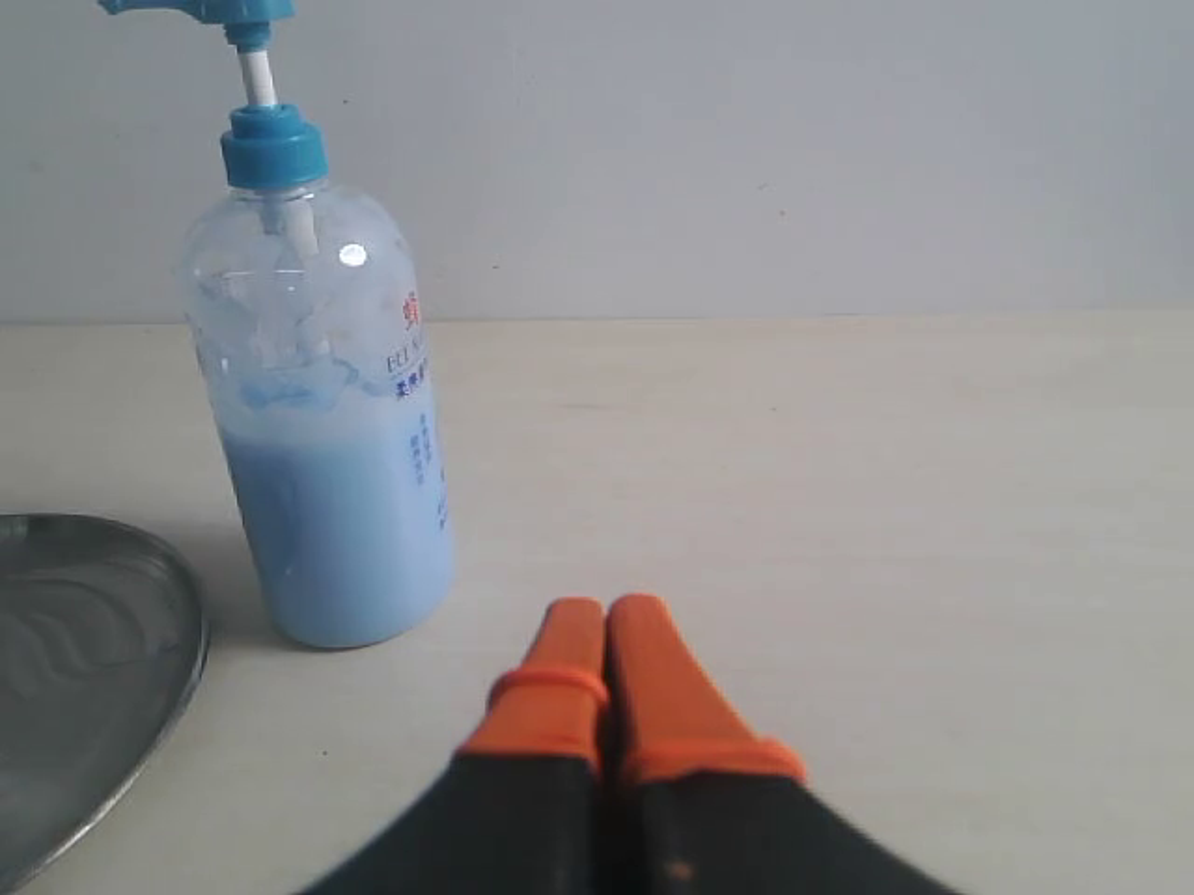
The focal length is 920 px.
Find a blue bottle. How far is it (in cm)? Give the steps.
Location: (295, 271)
Edge pixels: (195, 333), (413, 274)
Size in pixels = sqrt((413 - 195)^2 + (333 - 274)^2) = 226 px
Physical size ≈ 8.3 cm
Distance from the camera = focal length * physical size / size in pixels = 920 * 8.3 / 226 = 33.8 cm
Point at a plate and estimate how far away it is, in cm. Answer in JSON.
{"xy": [101, 614], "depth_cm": 43.0}
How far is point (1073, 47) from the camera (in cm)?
59.5
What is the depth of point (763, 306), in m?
0.704
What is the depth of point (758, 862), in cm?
6.4
